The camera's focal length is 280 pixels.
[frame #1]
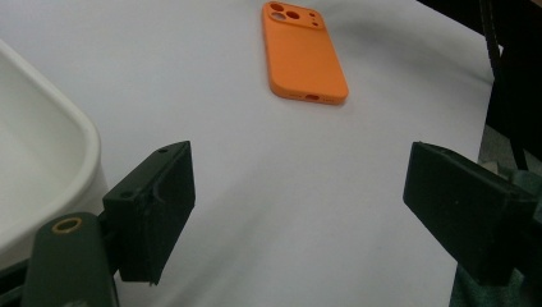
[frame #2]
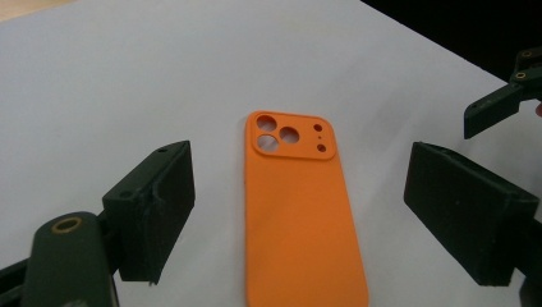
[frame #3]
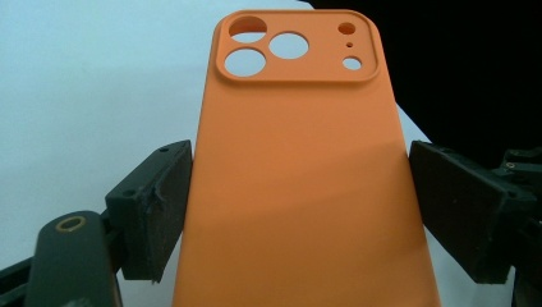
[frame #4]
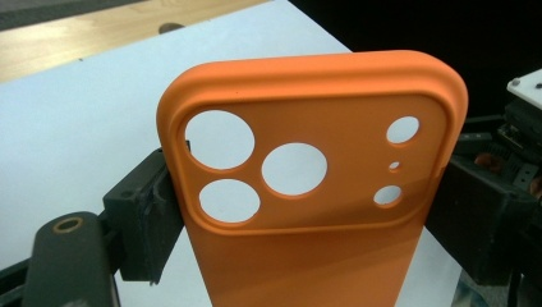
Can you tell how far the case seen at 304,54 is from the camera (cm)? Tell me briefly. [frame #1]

The case seen at 304,54 sits about 27.9 centimetres away.

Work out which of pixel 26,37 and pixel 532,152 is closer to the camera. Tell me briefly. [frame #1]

That's pixel 26,37.

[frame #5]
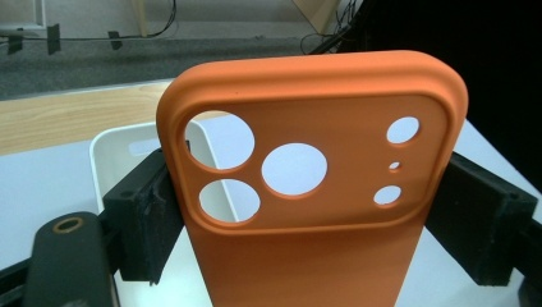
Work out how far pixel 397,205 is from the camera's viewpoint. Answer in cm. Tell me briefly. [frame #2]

It's about 22.2 centimetres away.

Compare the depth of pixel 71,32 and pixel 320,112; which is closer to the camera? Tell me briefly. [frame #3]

Closer: pixel 320,112

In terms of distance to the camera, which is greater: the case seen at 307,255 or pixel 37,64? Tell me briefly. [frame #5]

I think pixel 37,64.

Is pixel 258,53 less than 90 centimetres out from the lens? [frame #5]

No

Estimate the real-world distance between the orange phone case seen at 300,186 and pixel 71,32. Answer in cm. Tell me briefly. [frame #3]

Around 21.6 centimetres, point to point.

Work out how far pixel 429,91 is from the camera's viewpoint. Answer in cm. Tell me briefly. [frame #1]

Pixel 429,91 sits about 31.7 centimetres away.

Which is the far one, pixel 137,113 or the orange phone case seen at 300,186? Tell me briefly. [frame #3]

pixel 137,113

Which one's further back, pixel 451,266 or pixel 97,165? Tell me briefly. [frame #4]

Pixel 451,266 is more distant.

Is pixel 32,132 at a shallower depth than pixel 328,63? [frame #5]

No

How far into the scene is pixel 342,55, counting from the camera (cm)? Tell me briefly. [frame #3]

It's about 10.2 centimetres away.

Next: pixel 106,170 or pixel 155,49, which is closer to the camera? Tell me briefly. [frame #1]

Pixel 106,170, I think.

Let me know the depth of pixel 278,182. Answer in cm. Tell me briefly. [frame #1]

Estimated at 19.6 centimetres.

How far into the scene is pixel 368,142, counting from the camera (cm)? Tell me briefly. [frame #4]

7.2 centimetres from the camera.

